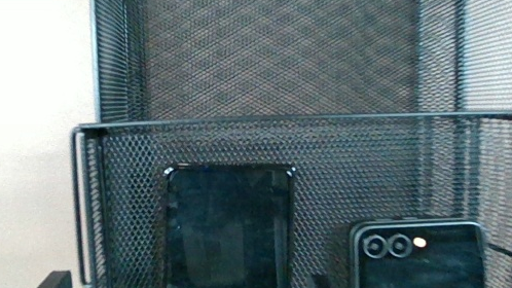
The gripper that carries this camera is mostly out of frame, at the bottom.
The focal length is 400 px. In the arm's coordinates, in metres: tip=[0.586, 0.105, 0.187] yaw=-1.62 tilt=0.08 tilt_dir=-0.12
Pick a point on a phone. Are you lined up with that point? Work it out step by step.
Phone: pixel (416, 270)
Spot straight below the gripper: (198, 244)
Gap right in the picture ≈ 0.118 m
Gap up in the picture ≈ -0.014 m
Picture right, in the arm's axes = (cos(yaw), sin(yaw)) = (cos(-1.62), sin(-1.62)) = (-0.049, -0.999)
Picture up, in the arm's axes = (-sin(yaw), cos(yaw)) = (0.999, -0.049)
Move = gap right × picture right + gap up × picture up = 0.118 × (-0.049, -0.999) + (-0.014) × (0.999, -0.049) = (-0.020, -0.117) m
Target = tip + move = (0.586, 0.105) + (-0.020, -0.117) = (0.566, -0.012) m
Length of the move = √((-0.020)² + (-0.117)²) = 0.119 m
Lined up (within 0.02 m)? 0.119 ≥ 0.02, so no
